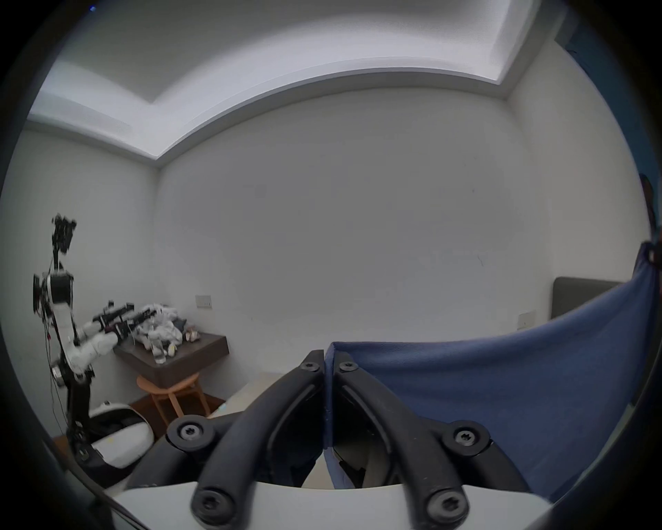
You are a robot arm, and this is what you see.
Prompt: How far away does pixel (451, 175) sit from the point where this was shot? Give it in centimetres. Number only.
Response: 89.2

Prompt: What's the depth of pixel (203, 347) in this frame? Give it in centimetres. Number only.
Response: 99.0

Prompt: From pixel (239, 406), how far is pixel (218, 276)? Give it in centimetres. Number only.
Response: 83.1

Prompt: Which of pixel (218, 276) and pixel (239, 406) is at the front, depth-wise?
Response: pixel (239, 406)

Prompt: How much distance lies between pixel (379, 251) and pixel (359, 134), point to point? Give it in centimetres. Number only.
Response: 70.6

Prompt: Depth to pixel (379, 251), please. Give it in centimetres. Number only.
Response: 98.5

Prompt: What is the depth value of pixel (340, 244)? Give it in centimetres. Number only.
Response: 102.4

